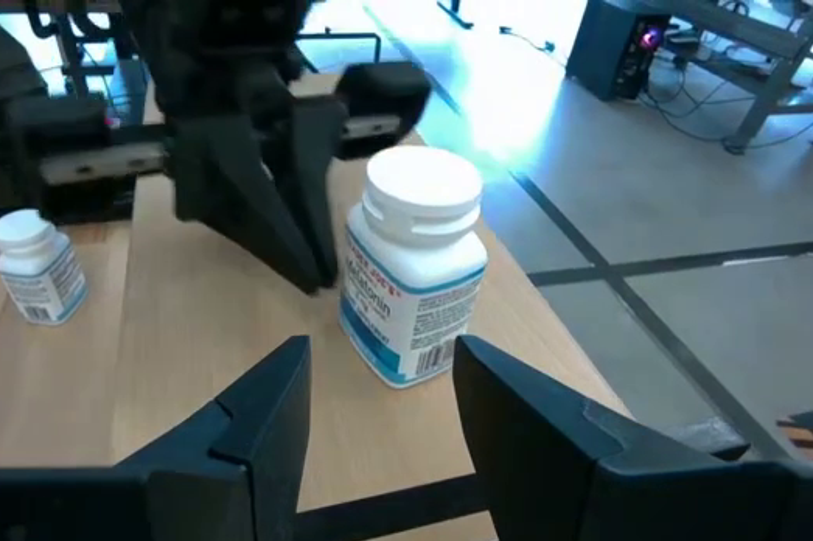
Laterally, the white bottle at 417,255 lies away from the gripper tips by 1.2 centimetres right.
